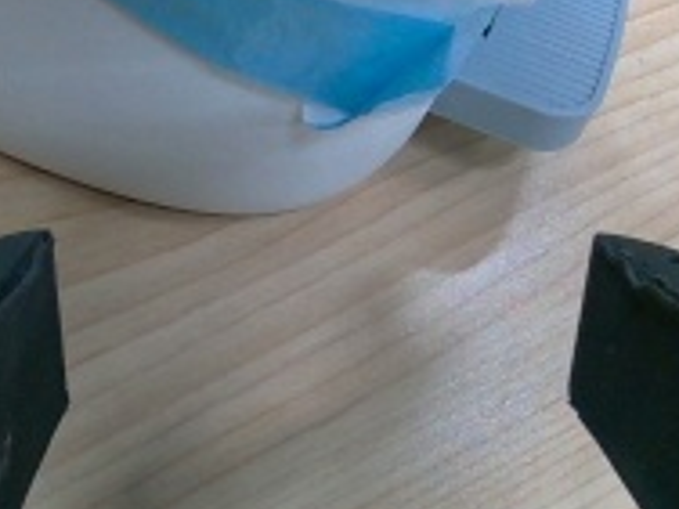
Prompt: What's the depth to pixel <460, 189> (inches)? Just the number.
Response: 7.3

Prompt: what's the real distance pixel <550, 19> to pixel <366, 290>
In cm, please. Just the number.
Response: 7.5

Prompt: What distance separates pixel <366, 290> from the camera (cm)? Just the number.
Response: 16.0

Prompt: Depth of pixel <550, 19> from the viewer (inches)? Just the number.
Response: 7.1

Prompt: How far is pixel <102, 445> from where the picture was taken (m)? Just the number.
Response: 0.125

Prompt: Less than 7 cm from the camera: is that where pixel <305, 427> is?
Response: no

